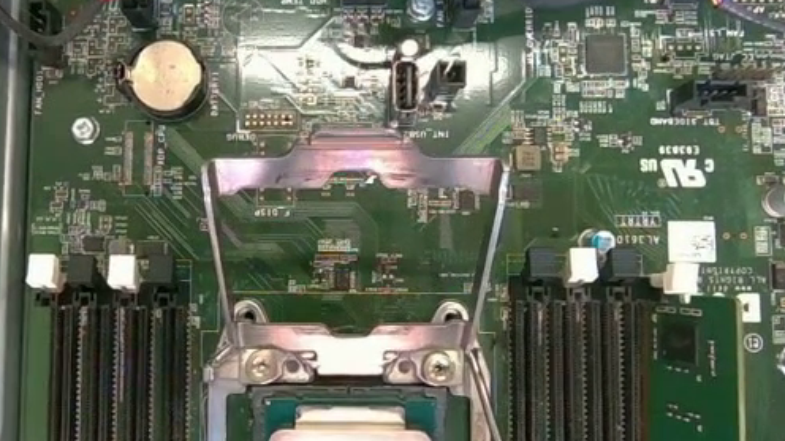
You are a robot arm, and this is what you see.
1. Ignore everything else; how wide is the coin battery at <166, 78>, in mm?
Probably around 22 mm.
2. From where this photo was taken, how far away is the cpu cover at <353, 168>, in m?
Somewhere near 0.171 m.
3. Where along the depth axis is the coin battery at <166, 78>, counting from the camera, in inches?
The depth is 6.8 in.
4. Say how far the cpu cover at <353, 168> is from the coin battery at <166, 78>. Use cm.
roughly 5.7 cm
